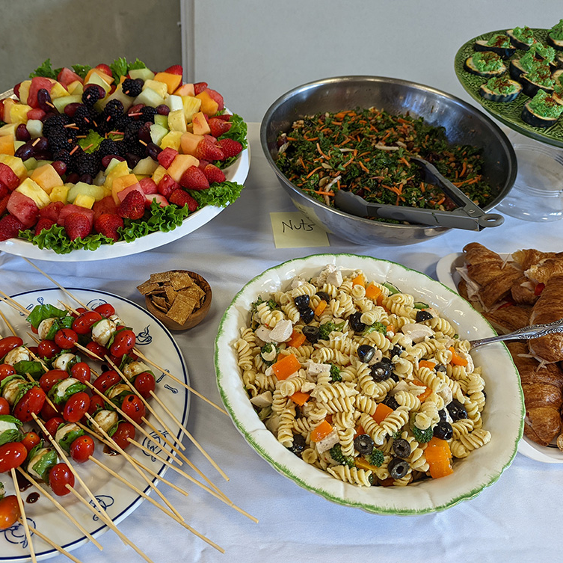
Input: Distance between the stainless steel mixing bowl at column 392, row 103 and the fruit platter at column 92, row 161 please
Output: 0.474 meters
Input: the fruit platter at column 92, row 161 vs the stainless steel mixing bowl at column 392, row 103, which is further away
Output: the stainless steel mixing bowl
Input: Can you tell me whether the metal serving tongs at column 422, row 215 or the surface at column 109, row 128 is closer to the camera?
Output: the metal serving tongs at column 422, row 215
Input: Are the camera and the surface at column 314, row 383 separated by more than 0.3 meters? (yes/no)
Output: yes
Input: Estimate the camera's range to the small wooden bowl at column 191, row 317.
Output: 0.687 meters
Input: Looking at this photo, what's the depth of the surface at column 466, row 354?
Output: 0.617 meters
